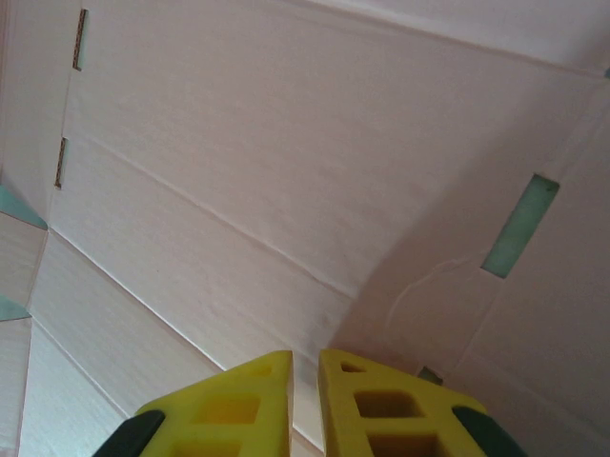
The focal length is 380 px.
From the look of it, point (173, 328) is 5 inches from the camera.
The depth at point (447, 97) is 3 inches.
Measured point to point, point (167, 150) and point (489, 147) are 3 inches apart.
Comparing point (167, 150) and point (489, 147), the more distant object is point (167, 150).
The Euclidean distance from point (447, 97) to point (173, 328) measures 4 inches.
Relative to the camera, point (560, 250) sits at a depth of 3 inches.
